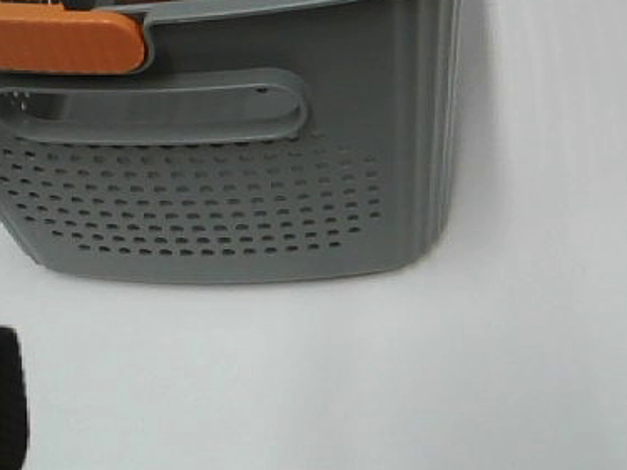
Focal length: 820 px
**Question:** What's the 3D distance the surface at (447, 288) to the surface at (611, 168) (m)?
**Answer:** It's about 0.120 m.

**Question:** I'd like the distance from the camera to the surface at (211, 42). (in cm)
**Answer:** That's 28.1 cm.

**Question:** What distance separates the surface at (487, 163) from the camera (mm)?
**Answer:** Its depth is about 465 mm.

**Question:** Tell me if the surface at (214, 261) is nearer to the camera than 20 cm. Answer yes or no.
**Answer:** no

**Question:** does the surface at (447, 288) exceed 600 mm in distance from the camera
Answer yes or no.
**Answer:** no

